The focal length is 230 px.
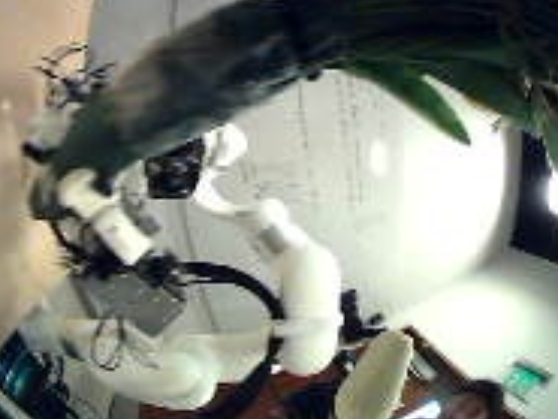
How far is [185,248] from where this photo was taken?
49.97 inches

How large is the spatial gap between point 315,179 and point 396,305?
43.89 inches

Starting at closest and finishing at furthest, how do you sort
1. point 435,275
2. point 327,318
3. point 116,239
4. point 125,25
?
point 116,239 < point 327,318 < point 125,25 < point 435,275

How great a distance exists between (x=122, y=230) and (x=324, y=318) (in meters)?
0.26

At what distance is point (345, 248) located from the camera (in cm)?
130.4

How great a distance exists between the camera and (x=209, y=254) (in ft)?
4.23

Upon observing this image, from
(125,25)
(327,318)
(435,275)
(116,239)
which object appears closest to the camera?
(116,239)

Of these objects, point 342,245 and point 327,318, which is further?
point 342,245

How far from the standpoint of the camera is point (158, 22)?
0.81 m

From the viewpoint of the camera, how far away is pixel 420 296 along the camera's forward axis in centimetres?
151.1

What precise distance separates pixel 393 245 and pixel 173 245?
4.187 ft

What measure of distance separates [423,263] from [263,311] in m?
1.08

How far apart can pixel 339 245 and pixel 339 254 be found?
58 millimetres

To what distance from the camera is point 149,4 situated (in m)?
0.76

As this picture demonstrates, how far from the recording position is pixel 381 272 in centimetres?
139.0

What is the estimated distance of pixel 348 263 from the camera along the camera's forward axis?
4.387ft

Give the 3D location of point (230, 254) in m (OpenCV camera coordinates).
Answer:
(-0.265, 0.255, 1.297)

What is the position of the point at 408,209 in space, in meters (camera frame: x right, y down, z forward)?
(0.784, 0.038, 1.289)

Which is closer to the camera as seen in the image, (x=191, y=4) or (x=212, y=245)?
(x=191, y=4)

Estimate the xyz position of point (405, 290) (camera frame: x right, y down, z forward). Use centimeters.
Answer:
(84.2, 61.9, 146.7)

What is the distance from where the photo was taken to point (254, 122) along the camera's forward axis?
1053 mm

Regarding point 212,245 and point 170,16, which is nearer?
point 170,16

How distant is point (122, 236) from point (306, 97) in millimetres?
1099
